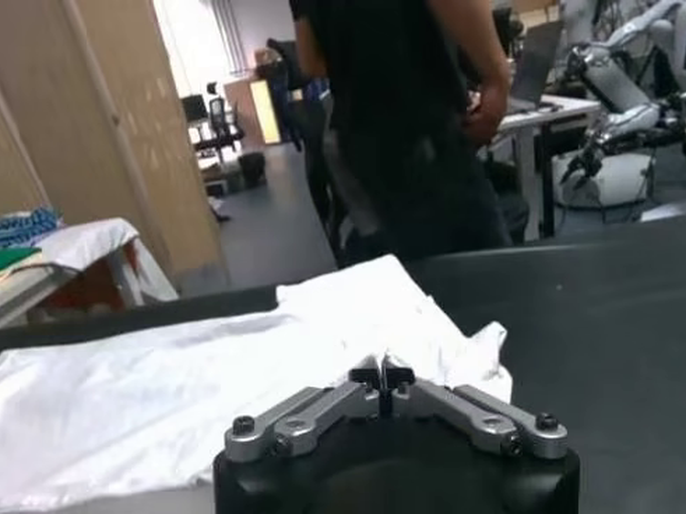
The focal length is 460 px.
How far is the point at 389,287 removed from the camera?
0.544 metres

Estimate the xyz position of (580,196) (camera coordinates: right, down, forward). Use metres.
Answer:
(1.338, -0.342, 2.540)

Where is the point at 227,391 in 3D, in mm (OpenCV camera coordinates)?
(-107, 125, 428)

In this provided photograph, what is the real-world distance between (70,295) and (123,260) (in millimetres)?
222

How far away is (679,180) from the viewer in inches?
103.62

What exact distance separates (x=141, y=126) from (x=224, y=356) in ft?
7.327

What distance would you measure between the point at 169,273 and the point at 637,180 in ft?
8.183

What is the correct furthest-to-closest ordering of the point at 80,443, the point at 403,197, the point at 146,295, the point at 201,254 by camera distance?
the point at 201,254 > the point at 146,295 > the point at 403,197 > the point at 80,443

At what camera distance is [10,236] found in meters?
1.158

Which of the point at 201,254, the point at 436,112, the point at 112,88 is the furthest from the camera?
the point at 201,254

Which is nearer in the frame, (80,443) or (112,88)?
(80,443)

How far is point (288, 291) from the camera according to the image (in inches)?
23.04

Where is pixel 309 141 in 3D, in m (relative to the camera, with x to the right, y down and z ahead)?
(-0.114, -0.394, 1.587)

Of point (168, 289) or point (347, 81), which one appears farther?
point (168, 289)

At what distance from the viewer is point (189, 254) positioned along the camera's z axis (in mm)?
2711

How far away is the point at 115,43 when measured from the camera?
2.247 metres

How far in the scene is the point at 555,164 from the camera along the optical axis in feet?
8.645

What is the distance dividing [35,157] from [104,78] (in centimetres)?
52.2

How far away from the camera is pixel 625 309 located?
0.411 metres

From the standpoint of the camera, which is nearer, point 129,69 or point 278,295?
point 278,295

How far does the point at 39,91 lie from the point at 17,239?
1249 mm

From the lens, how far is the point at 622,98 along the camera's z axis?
2346mm

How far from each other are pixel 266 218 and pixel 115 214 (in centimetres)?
176.5
